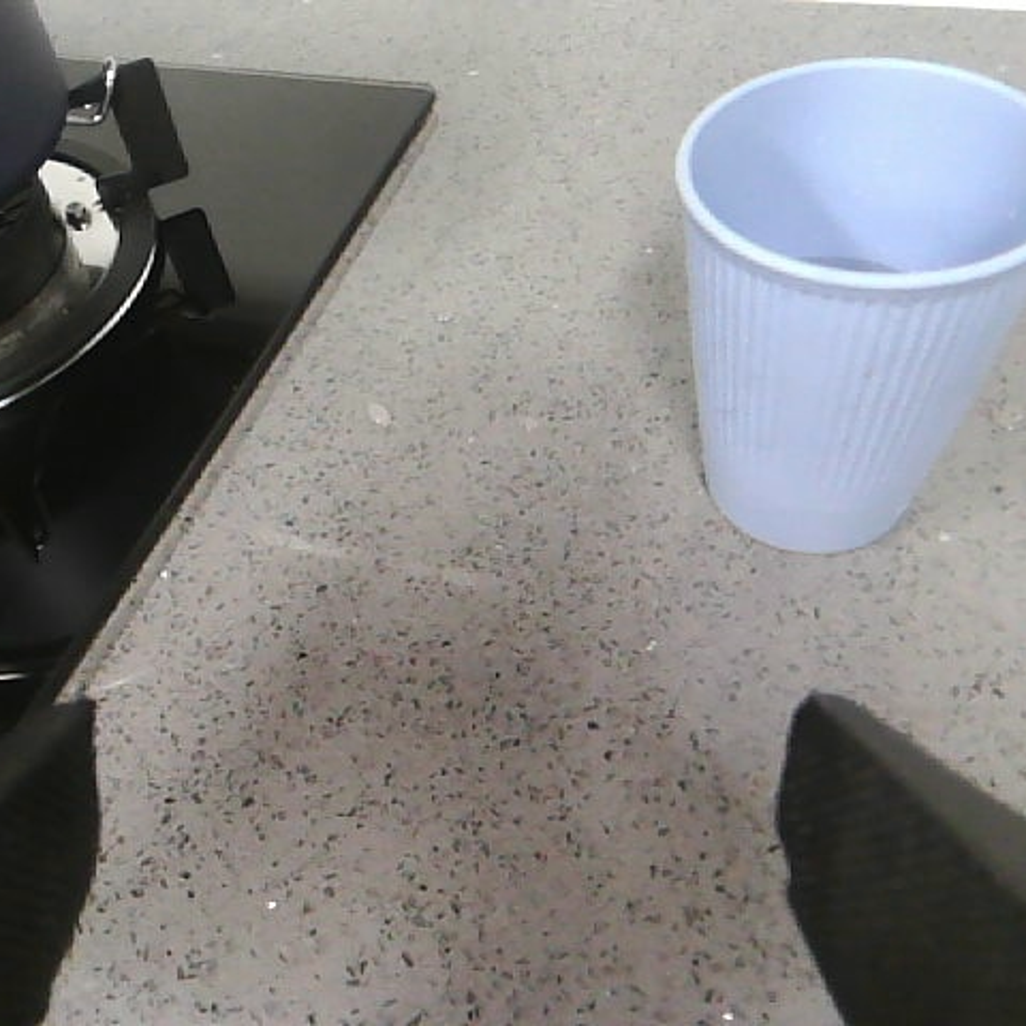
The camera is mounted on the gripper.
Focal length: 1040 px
Edge to edge, how wide is the cup located at [879, 208]? Round it. Answer in a sentence.
To grasp the cup located at [879, 208], the gripper must open about 8 centimeters.
distance camera the cup located at [879, 208]
Round it. Answer in a sentence.
The estimated depth of the cup located at [879, 208] from the camera is 27 centimeters.
